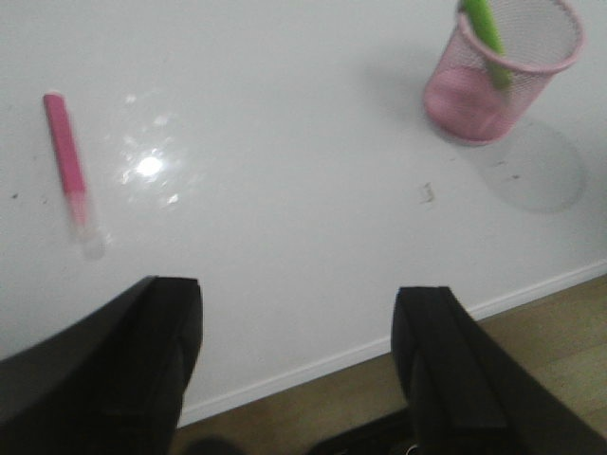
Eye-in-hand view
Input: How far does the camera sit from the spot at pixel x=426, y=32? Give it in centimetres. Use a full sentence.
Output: The distance from the camera to the spot at pixel x=426, y=32 is 44.5 centimetres.
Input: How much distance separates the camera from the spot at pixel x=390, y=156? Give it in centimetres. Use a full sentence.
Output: The spot at pixel x=390, y=156 appears at a camera distance of 38.7 centimetres.
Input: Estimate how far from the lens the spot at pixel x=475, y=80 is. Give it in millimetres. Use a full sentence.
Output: Measured from the camera, the spot at pixel x=475, y=80 is 337 millimetres away.
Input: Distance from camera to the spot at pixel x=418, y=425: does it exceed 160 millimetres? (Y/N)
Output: N
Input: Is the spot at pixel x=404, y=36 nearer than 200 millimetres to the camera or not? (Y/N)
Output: N
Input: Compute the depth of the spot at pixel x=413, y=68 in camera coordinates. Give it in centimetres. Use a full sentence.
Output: The spot at pixel x=413, y=68 appears at a camera distance of 42.6 centimetres.
